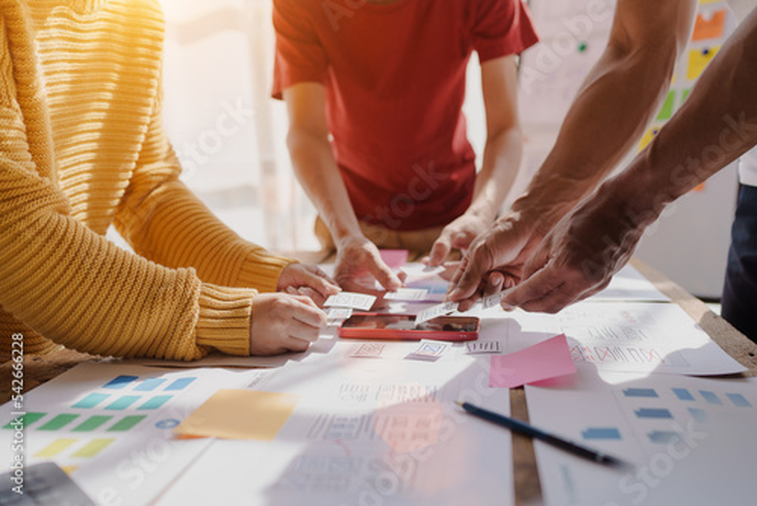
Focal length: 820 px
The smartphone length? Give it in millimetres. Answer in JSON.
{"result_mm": 158}
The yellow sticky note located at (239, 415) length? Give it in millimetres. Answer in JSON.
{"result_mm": 109}
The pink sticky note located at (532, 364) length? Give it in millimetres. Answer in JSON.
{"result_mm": 83}
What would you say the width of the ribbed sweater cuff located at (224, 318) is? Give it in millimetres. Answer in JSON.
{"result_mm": 70}
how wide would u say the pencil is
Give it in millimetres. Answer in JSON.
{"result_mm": 7}
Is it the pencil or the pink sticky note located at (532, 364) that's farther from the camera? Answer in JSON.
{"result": "pink sticky note"}
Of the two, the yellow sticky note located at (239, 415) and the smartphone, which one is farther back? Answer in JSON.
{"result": "smartphone"}
